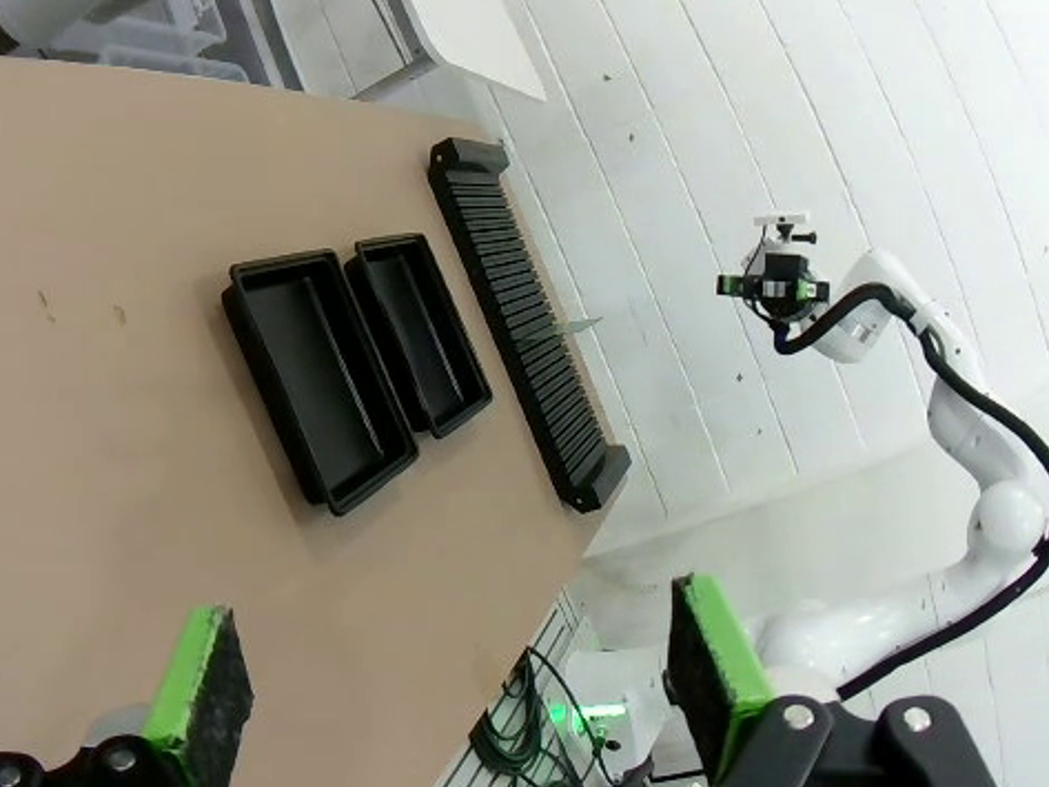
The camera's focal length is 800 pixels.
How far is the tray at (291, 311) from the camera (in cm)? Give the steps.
Real size ≈ 18.9 cm
Edges: (271, 260), (369, 496)
Size in pixels = √((369 − 271)² + (496 − 260)²) = 256 px
Distance = focal length × real size ÷ size in pixels = 800 × 18.9 ÷ 256 = 59.1 cm
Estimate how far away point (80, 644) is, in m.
0.361
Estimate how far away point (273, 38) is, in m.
2.457
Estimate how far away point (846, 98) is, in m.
1.845
